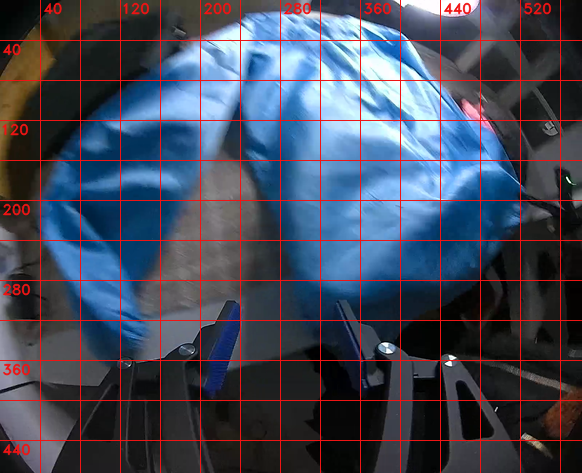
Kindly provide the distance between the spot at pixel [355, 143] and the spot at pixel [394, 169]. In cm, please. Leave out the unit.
5.5

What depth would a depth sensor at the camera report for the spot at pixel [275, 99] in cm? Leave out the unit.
23.9

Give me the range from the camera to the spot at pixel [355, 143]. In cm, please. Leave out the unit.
22.5

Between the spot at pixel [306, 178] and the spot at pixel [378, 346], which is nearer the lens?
spot at pixel [378, 346]

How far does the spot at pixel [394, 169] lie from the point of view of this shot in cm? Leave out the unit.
23.0

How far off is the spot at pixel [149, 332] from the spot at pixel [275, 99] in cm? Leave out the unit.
30.1

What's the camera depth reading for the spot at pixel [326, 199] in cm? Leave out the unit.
20.8

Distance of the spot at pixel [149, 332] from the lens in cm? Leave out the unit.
17.6

